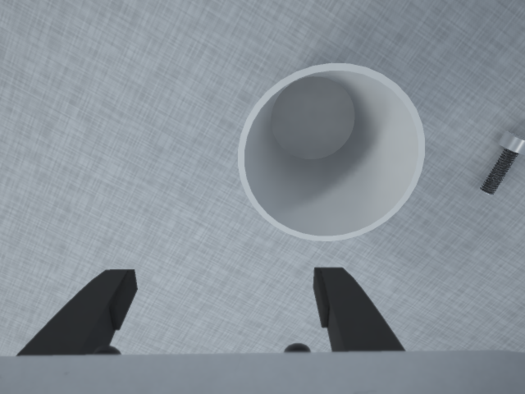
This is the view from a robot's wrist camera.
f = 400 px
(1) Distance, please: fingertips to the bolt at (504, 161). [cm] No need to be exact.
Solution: ~22 cm
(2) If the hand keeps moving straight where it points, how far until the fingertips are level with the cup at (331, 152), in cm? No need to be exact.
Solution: ~16 cm
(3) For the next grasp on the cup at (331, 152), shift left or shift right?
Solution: right
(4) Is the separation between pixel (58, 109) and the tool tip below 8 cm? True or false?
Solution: false
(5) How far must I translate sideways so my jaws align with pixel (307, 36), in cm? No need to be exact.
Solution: 4 cm to the right
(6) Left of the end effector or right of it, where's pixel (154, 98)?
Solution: left
